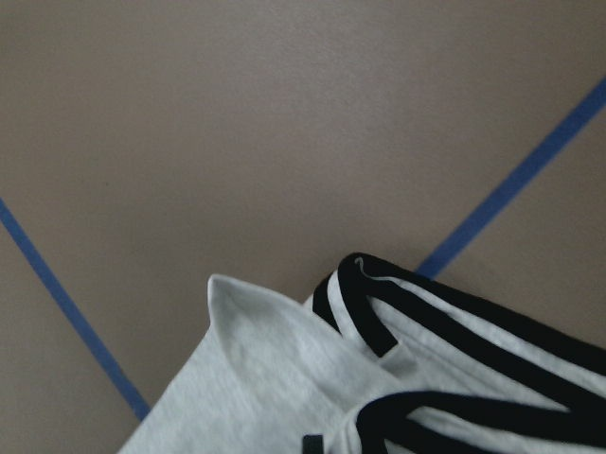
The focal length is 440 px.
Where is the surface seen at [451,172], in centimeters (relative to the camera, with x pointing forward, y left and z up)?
(23.5, -7.9, 2.8)

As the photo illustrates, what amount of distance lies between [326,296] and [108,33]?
24.9cm

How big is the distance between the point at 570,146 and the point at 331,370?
165 millimetres

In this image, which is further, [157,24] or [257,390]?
[157,24]

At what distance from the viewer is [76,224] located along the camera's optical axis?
295 millimetres

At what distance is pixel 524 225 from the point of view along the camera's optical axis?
8.70 inches

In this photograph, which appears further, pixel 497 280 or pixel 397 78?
pixel 397 78

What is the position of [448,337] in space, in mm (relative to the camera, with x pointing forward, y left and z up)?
(216, -71, -55)

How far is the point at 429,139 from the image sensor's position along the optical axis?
241mm

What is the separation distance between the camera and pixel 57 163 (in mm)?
309

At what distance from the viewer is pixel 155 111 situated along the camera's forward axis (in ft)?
0.961

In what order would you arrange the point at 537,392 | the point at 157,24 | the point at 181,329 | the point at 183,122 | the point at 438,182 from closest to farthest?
the point at 537,392, the point at 438,182, the point at 181,329, the point at 183,122, the point at 157,24

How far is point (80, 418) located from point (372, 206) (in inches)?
8.72

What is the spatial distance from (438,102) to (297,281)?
127 mm

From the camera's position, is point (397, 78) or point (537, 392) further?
point (397, 78)

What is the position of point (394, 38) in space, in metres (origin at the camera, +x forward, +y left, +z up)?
(0.257, -0.053, 0.110)

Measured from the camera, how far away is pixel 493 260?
0.222 m

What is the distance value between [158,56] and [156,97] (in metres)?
0.031

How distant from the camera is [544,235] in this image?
218mm

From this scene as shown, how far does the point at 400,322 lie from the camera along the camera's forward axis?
0.224m

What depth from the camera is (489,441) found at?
0.205m

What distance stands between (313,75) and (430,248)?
0.125m

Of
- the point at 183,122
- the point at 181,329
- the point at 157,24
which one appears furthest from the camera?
the point at 157,24
